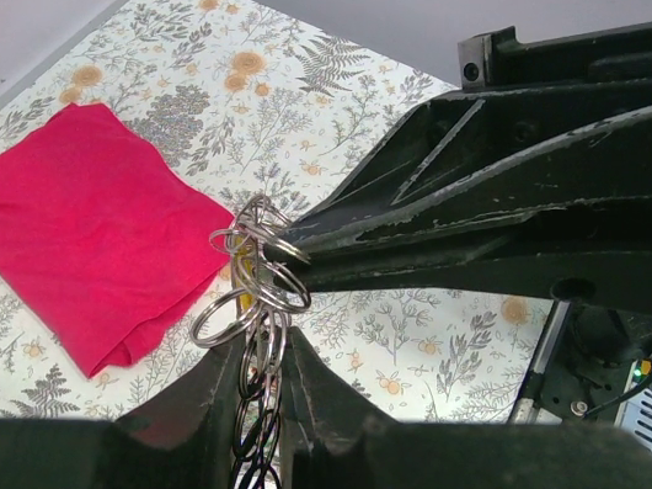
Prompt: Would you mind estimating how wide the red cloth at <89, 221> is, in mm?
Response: roughly 217 mm

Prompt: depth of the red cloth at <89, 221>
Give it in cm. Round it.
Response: I'd estimate 53 cm.

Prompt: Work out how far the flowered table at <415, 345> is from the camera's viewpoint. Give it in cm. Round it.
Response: Estimated at 49 cm.

